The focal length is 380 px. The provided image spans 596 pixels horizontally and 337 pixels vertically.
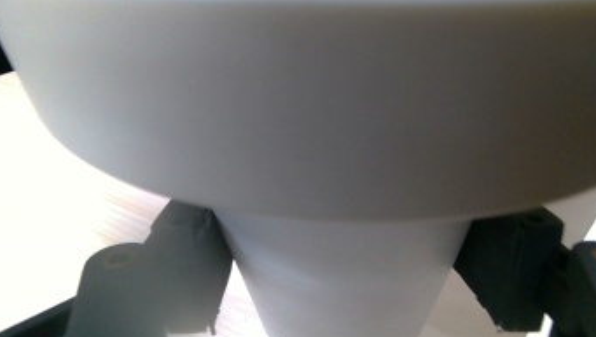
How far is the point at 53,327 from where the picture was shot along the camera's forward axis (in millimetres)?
63

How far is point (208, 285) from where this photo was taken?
0.08m

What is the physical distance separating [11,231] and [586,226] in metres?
0.42

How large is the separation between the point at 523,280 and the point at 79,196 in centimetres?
32.4

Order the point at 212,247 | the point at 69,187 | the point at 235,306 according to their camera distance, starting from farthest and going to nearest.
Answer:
the point at 69,187
the point at 235,306
the point at 212,247

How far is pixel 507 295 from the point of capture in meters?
0.07

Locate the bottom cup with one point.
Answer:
[345, 304]

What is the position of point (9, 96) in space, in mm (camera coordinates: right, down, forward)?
(-368, -92, 489)

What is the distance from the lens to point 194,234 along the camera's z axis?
0.242 feet

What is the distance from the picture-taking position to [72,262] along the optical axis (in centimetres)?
25.1

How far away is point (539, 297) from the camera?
2.85 inches

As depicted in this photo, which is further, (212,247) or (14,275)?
(14,275)

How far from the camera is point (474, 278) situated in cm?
8.4

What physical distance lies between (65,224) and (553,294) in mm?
305

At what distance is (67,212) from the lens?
294mm

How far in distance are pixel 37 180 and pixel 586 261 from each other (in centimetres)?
38.3

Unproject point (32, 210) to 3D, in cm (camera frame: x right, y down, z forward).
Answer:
(-20.6, 3.2, 29.8)

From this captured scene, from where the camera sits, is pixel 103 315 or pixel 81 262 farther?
pixel 81 262
